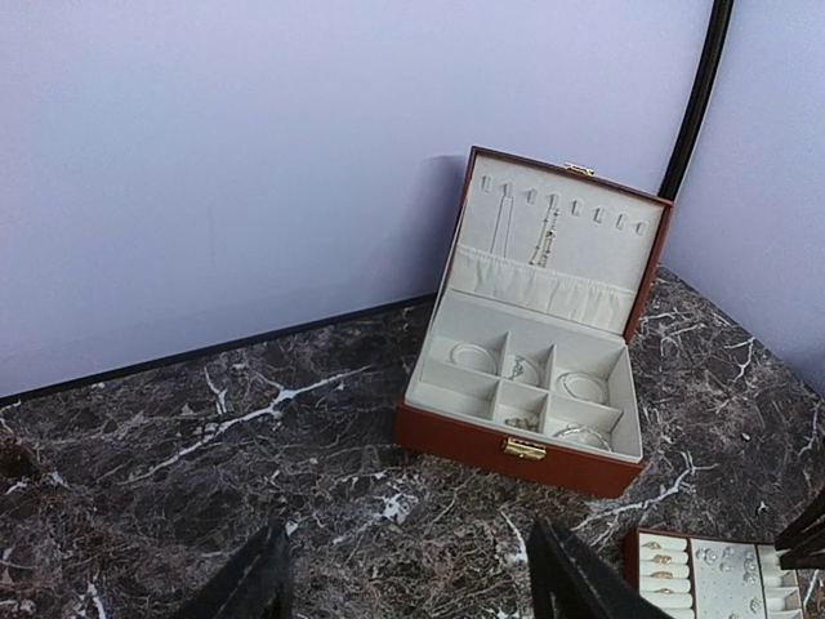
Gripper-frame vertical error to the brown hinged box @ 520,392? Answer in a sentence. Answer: Shift 16.5 centimetres down.
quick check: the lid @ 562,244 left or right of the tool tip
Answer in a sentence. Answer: I'm going with right.
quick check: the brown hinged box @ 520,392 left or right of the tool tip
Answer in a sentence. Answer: I'm going with right.
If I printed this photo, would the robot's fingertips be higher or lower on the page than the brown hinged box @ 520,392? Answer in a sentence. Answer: The robot's fingertips are lower in the photo.
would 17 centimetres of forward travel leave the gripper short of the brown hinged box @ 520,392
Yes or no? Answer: Yes
